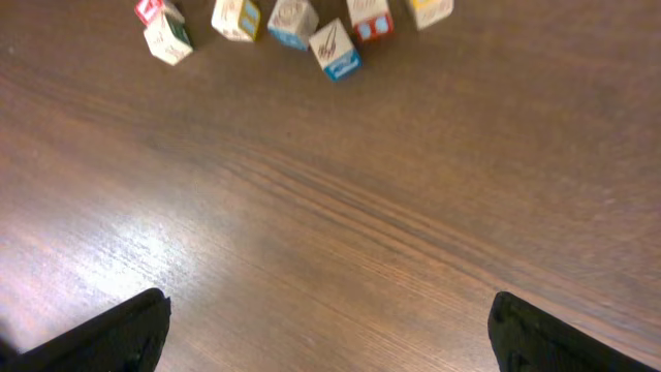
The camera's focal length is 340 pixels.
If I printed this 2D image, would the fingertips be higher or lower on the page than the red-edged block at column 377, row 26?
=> Lower
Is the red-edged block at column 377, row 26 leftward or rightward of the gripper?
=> Right
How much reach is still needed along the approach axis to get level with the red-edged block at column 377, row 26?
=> About 23.0 centimeters
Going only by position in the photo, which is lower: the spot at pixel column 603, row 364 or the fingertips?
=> The spot at pixel column 603, row 364
